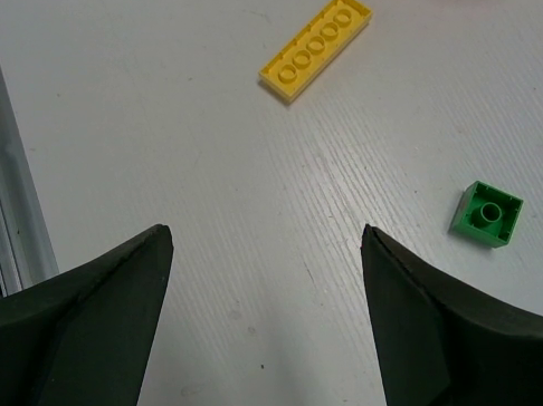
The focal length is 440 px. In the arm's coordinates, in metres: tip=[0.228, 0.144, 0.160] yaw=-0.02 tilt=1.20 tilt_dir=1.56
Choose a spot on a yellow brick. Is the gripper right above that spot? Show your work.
Yellow brick: at (295, 67)
Spot straight below the gripper: (276, 282)
Gap right in the picture ≈ 0.012 m
Gap up in the picture ≈ 0.154 m
Picture right, in the arm's axes = (cos(yaw), sin(yaw)) = (cos(-0.02), sin(-0.02)) = (1.000, -0.020)
Picture up, in the arm's axes = (-sin(yaw), cos(yaw)) = (0.020, 1.000)
Move = gap right · picture right + gap up · picture up = 0.012 · (1.000, -0.020) + 0.154 · (0.020, 1.000) = (0.015, 0.154) m
New position = tip + move = (0.228, 0.144) + (0.015, 0.154) = (0.243, 0.298) m
Length of the move = √(0.015² + 0.154²) = 0.155 m
Lined up (within 0.02 m)? 0.155 ≥ 0.02, so no
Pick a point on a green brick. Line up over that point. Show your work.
Green brick: at (486, 215)
Spot straight below the gripper: (276, 282)
Gap right in the picture ≈ 0.138 m
Gap up in the picture ≈ 0.043 m
Picture right, in the arm's axes = (cos(yaw), sin(yaw)) = (cos(-0.02), sin(-0.02)) = (1.000, -0.020)
Picture up, in the arm's axes = (-sin(yaw), cos(yaw)) = (0.020, 1.000)
Move = gap right · picture right + gap up · picture up = 0.138 · (1.000, -0.020) + 0.043 · (0.020, 1.000) = (0.139, 0.040) m
New position = tip + move = (0.228, 0.144) + (0.139, 0.040) = (0.367, 0.184) m
Length of the move = √(0.139² + 0.040²) = 0.145 m
Lined up before the move (within 0.02 m)? 0.145 ≥ 0.02, so no
